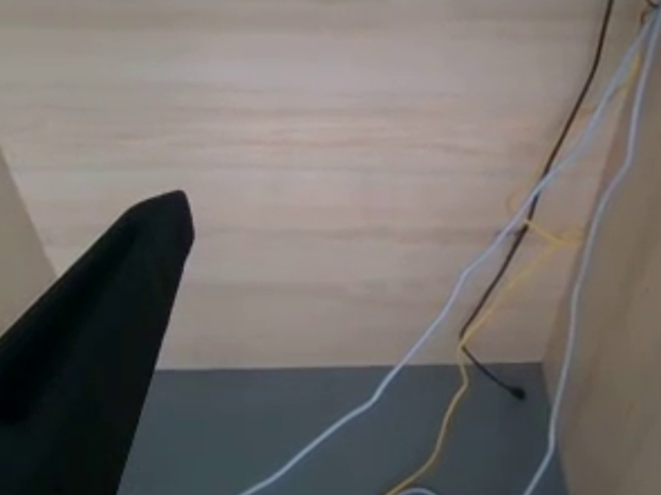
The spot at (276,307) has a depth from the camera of 116.2 centimetres.
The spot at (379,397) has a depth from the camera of 120.2 centimetres.
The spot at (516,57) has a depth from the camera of 82.1 centimetres.
